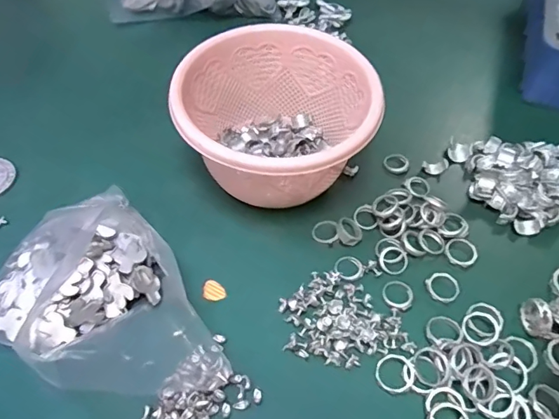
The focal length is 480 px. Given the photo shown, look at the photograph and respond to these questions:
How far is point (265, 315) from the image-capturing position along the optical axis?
1.092 ft

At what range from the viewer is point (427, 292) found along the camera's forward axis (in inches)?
13.64

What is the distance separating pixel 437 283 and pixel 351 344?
0.08 m

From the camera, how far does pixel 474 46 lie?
0.53m

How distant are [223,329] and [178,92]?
0.17 meters

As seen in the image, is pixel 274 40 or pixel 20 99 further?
pixel 20 99

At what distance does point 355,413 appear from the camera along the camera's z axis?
0.30 metres

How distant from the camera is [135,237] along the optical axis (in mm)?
350

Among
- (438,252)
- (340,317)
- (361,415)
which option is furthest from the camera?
(438,252)

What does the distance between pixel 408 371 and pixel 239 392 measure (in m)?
0.11

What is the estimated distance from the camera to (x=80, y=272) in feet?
1.06

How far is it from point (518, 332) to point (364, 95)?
0.20 metres

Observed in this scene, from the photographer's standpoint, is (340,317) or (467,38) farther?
(467,38)

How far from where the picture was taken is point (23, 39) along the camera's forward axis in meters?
0.51

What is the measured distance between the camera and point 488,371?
11.91 inches

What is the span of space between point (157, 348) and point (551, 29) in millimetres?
415

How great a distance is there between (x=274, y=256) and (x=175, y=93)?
141mm

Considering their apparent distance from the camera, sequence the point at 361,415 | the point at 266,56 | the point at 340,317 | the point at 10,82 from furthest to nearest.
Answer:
1. the point at 10,82
2. the point at 266,56
3. the point at 340,317
4. the point at 361,415

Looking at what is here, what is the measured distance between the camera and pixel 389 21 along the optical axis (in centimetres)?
54.7

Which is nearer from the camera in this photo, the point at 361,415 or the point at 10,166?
the point at 361,415

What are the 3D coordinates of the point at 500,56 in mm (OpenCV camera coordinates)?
(240, -167, 519)

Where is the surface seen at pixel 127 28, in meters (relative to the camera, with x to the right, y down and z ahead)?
(-0.177, -0.211, 0.552)

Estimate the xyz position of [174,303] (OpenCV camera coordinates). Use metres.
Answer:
(-0.075, 0.067, 0.337)
